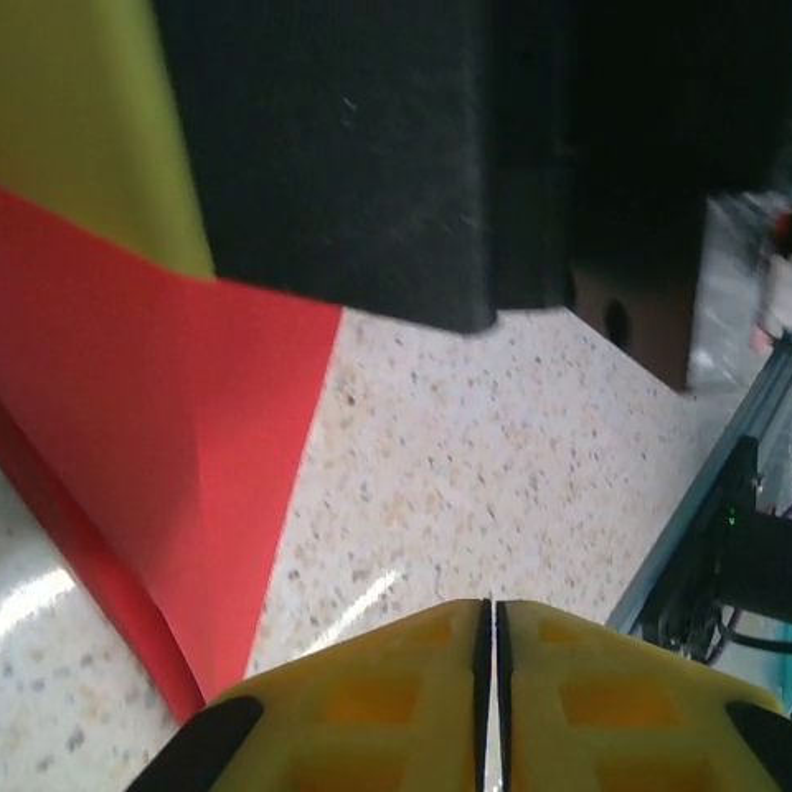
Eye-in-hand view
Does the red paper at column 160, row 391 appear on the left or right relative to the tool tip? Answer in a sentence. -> In this image, the red paper at column 160, row 391 sits on the gripper's left.
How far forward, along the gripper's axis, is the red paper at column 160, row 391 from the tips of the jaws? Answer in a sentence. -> The gripper's remaining advance to be level with the red paper at column 160, row 391 is 3.1 cm.
